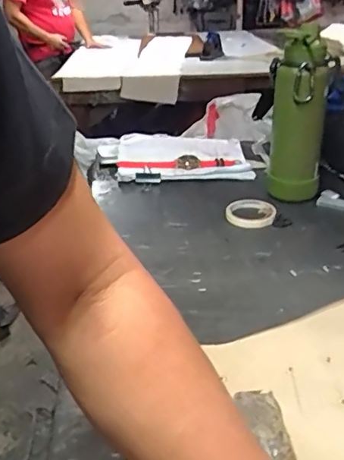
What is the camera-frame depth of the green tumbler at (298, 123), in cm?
91.0
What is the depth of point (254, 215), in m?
0.873
